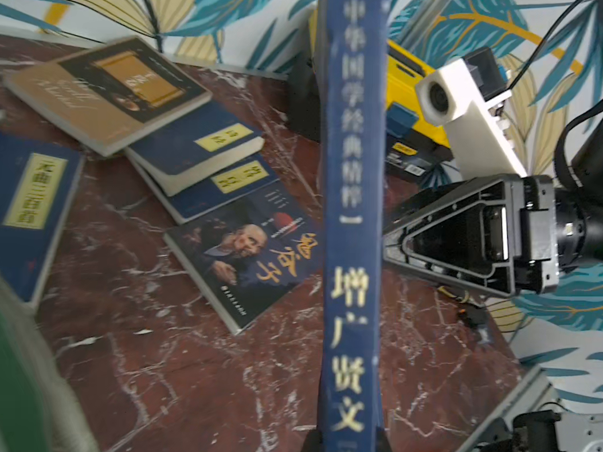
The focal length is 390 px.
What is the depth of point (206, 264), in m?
0.478
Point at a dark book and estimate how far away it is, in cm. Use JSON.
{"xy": [248, 250], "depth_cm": 52.6}
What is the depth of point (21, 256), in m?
0.369
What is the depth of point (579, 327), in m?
0.757
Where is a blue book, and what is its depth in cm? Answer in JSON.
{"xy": [206, 141], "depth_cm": 56.1}
